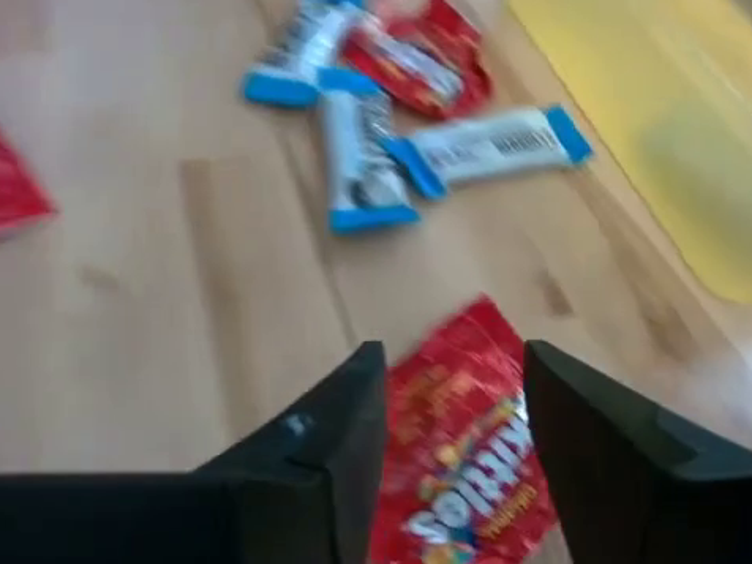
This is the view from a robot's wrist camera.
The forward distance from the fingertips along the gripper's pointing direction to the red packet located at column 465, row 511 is 2.2 centimetres.
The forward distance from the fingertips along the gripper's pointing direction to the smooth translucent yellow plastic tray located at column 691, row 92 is 21.3 centimetres.
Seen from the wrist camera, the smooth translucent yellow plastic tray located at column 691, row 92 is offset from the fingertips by 14.4 centimetres to the right.
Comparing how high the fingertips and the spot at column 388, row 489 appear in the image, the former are higher.
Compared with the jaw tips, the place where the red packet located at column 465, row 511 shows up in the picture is lower.
